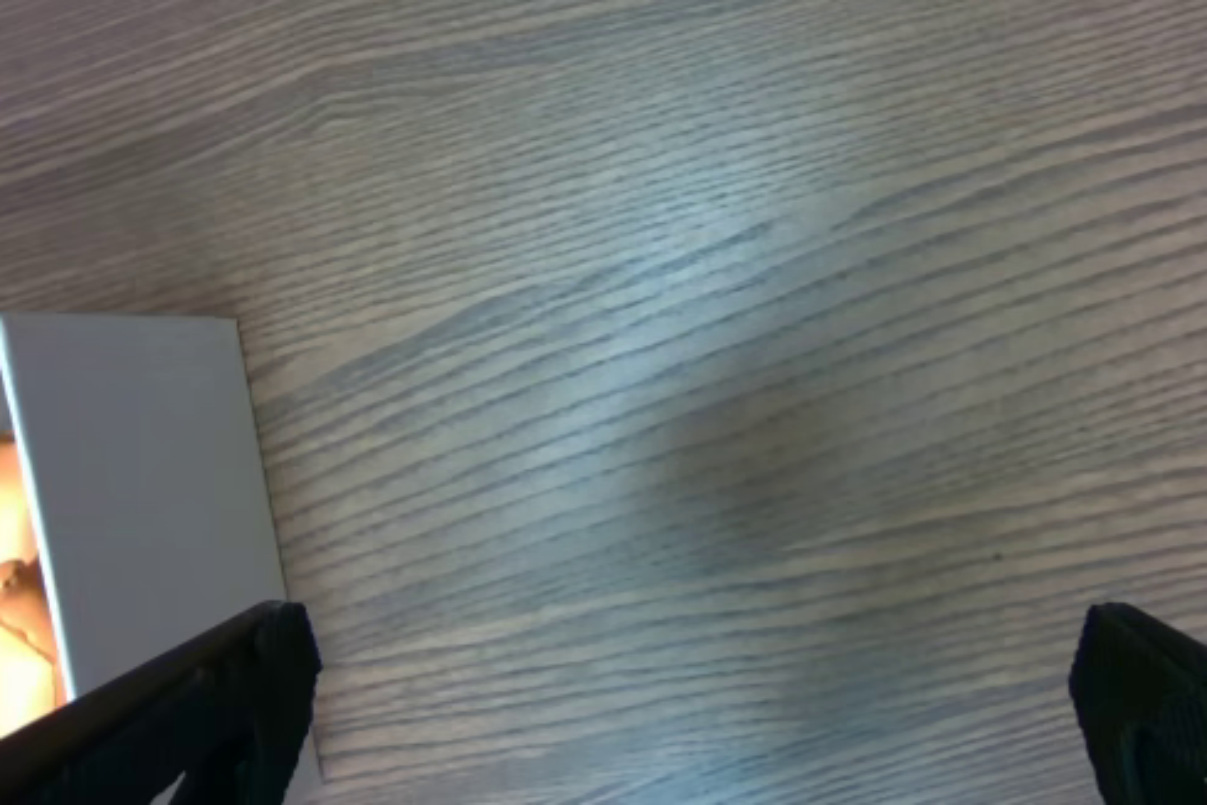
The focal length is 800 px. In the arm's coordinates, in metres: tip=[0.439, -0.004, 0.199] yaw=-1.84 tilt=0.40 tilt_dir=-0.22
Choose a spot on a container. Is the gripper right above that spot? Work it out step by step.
Container: at (134, 472)
Going straight down, the gripper lands at: (696, 434)
Error right in the picture ≈ -0.171 m
Error up in the picture ≈ -0.005 m
Picture right, in the arm's axes = (cos(yaw), sin(yaw)) = (cos(-1.84), sin(-1.84)) = (-0.266, -0.964)
Picture up, in the arm's axes = (-sin(yaw), cos(yaw)) = (0.964, -0.266)
Move = error right × picture right + error up × picture up = -0.171 × (-0.266, -0.964) + (-0.005) × (0.964, -0.266) = (0.041, 0.166) m
Target = tip + move = (0.439, -0.004) + (0.041, 0.166) = (0.480, 0.162) m
Distance to move = √(0.041² + 0.166²) = 0.171 m
Lined up (within 0.02 m)? 0.171 ≥ 0.02, so no
